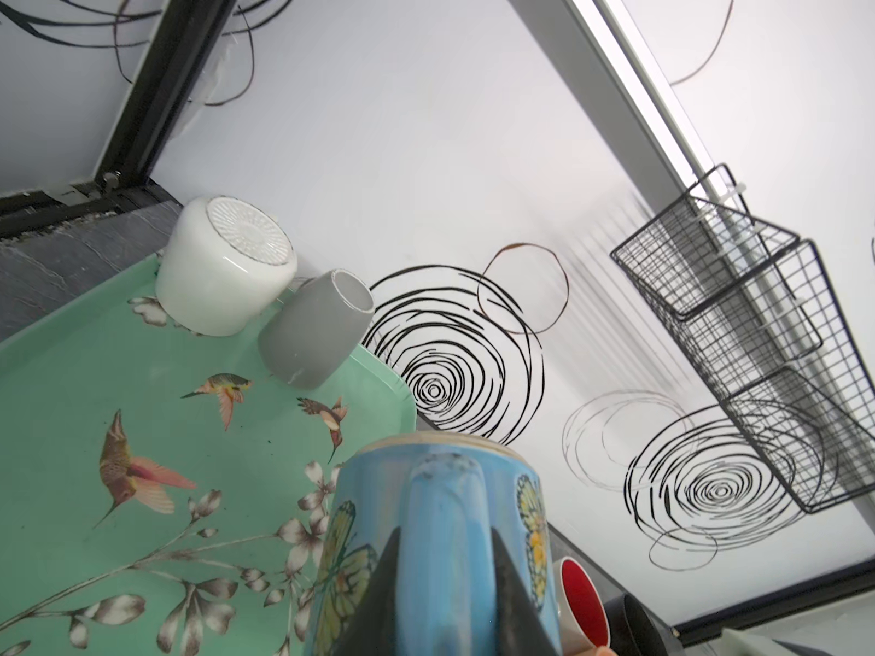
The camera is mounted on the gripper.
If the photo were cut vertically halfway between the grey mug at (313,333) and the pale pink ceramic mug at (586,602), would the pale pink ceramic mug at (586,602) be on the right or left piece? Answer: right
To crop the pale pink ceramic mug at (586,602) out of this picture while leaving the blue mug at (433,579) in, which edge, right or left, should the crop come from? Answer: right
